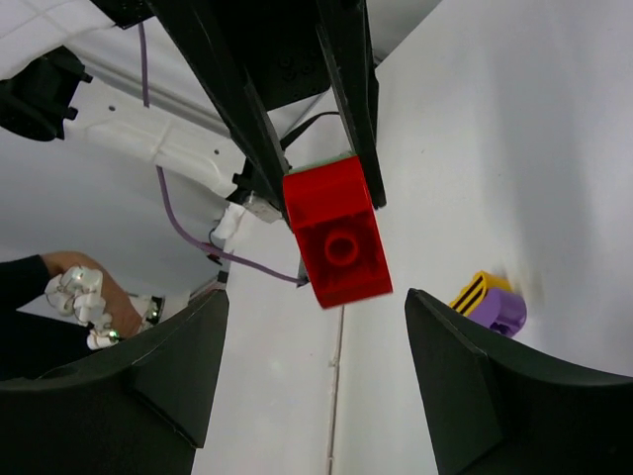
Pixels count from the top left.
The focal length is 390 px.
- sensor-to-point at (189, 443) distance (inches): 4.1
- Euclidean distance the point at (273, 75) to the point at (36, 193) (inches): 57.7
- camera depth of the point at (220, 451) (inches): 27.5
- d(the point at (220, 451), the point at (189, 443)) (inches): 27.3
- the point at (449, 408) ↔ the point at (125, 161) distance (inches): 49.7
